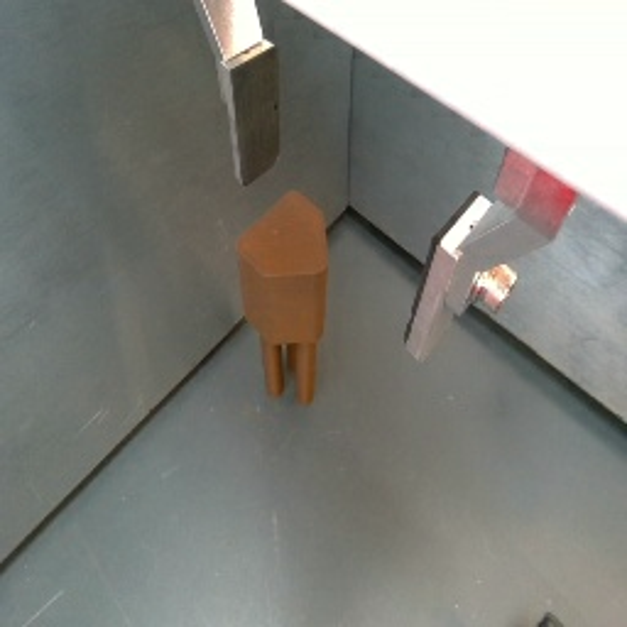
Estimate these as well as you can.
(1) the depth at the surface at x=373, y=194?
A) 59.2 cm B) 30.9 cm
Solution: B
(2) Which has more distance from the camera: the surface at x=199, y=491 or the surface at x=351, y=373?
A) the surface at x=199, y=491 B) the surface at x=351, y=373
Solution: B
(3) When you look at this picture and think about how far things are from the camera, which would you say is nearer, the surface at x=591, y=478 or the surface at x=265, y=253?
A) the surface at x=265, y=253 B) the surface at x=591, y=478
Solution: A
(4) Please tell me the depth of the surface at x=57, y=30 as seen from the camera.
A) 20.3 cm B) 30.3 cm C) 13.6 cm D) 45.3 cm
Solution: A
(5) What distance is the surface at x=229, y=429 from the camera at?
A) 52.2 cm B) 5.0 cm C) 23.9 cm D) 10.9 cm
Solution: C
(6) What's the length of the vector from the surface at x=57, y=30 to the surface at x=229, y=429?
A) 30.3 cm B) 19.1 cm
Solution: B
